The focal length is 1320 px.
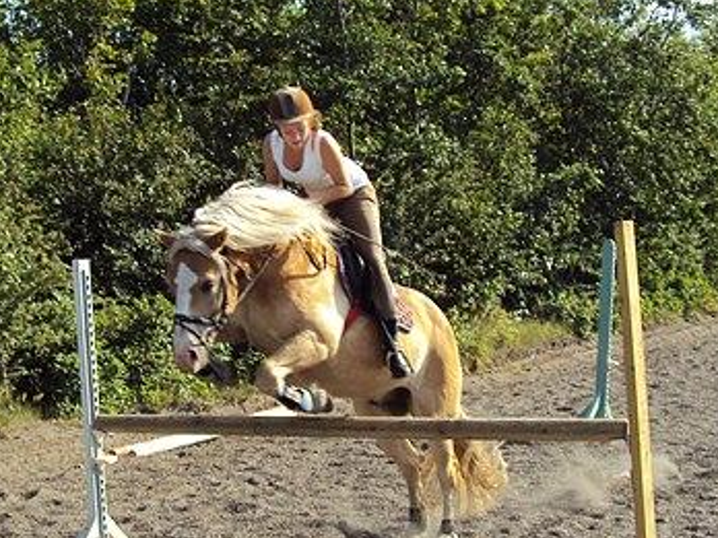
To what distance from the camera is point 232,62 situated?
50.8 feet

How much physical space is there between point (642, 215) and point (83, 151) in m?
10.2

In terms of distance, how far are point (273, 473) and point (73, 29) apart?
732 cm

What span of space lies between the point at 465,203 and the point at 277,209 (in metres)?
10.4

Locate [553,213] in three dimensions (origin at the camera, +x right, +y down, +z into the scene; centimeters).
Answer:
(270, -76, 1868)

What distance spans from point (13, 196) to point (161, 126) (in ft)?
7.63

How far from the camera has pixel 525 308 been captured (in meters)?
18.2

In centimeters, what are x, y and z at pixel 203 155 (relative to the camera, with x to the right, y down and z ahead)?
(-172, -124, 1465)

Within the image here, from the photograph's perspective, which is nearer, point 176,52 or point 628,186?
point 176,52

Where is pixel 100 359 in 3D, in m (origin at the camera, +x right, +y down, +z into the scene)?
(-2.44, 0.85, 12.36)

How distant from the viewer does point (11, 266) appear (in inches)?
455

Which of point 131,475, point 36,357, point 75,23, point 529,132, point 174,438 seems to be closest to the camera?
point 174,438

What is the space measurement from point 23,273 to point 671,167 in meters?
11.8

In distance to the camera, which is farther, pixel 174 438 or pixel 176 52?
pixel 176 52

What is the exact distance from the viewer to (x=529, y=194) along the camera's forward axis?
712 inches

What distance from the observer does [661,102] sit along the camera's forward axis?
812 inches

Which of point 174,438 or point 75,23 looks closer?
point 174,438

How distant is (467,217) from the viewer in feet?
53.8

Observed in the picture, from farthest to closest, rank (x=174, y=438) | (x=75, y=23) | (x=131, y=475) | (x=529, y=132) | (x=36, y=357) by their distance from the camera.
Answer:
(x=529, y=132) → (x=75, y=23) → (x=36, y=357) → (x=131, y=475) → (x=174, y=438)

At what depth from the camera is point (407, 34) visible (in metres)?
16.8

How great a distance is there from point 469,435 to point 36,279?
7.33 metres

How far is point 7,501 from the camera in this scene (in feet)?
28.9

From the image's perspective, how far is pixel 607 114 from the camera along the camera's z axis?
2004 centimetres
